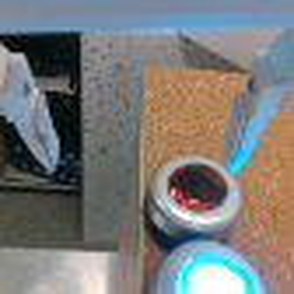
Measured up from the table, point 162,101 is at 0.000 meters.
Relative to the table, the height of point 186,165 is 0.041 meters.
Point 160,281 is 0.038 meters above the table.
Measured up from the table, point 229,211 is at 0.038 meters.
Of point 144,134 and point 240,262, point 240,262 is higher.
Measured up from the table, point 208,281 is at 0.044 meters.
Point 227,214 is 0.037 meters above the table.
